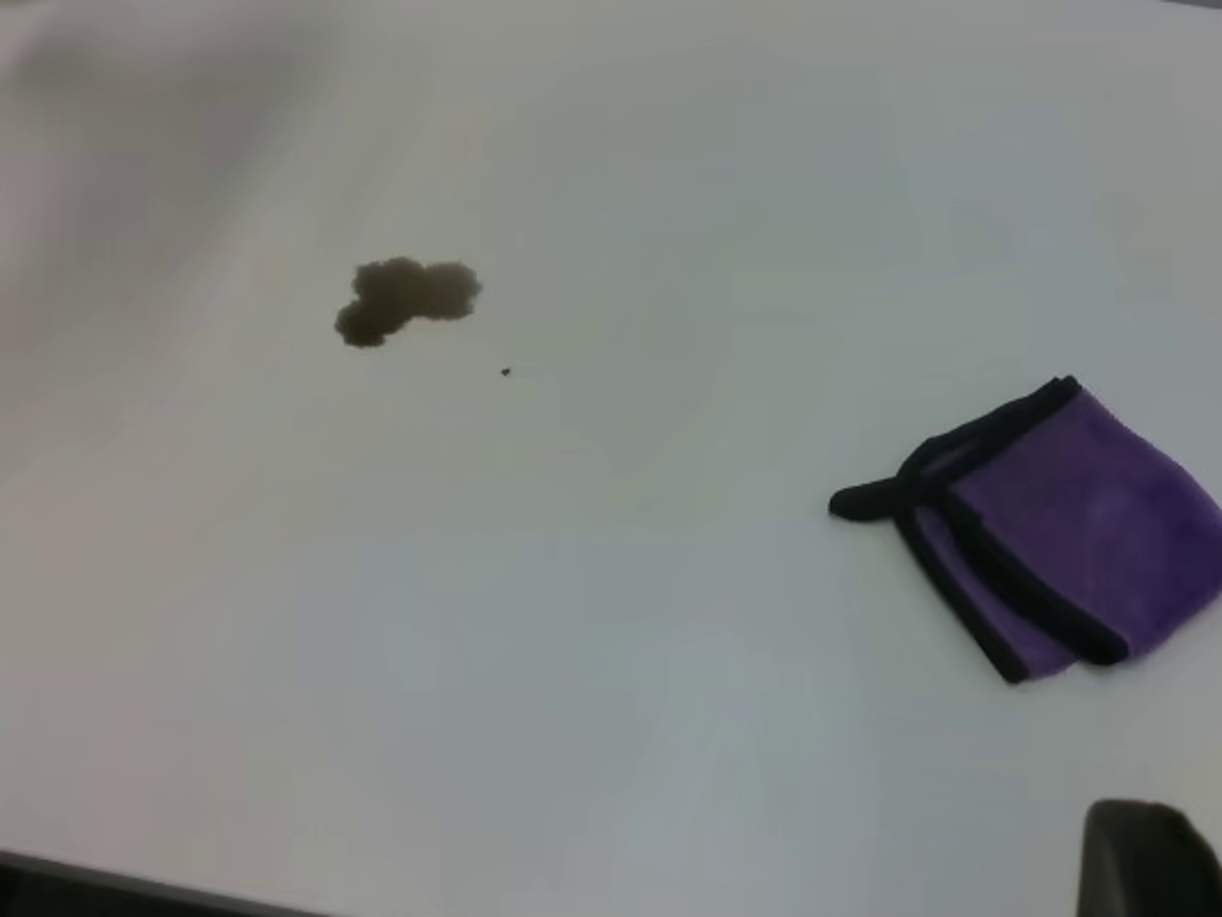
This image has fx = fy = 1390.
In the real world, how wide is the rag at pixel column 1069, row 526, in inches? Looks like 4.7 inches.
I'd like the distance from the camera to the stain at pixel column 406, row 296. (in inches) Maybe 24.5 inches.
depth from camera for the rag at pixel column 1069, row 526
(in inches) Depth: 21.6 inches.
